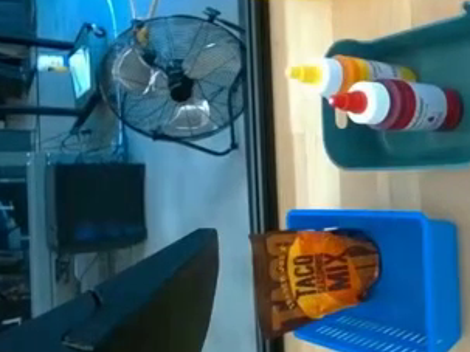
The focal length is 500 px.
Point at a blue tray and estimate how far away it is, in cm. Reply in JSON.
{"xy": [464, 53], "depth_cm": 37.5}
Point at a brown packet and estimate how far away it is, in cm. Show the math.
Position in the image: (317, 267)
Opposite edges: (313, 232), (319, 317)
Size in the image = sqrt((319 - 313)**2 + (317 - 232)**2) = 85 px
Actual size ~ 6.8 cm
Depth = focal length * actual size / size in the image = 500 * 6.8 / 85 = 40.0 cm
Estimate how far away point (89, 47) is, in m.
3.249
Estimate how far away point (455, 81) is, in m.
0.382
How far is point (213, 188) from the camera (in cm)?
233.1
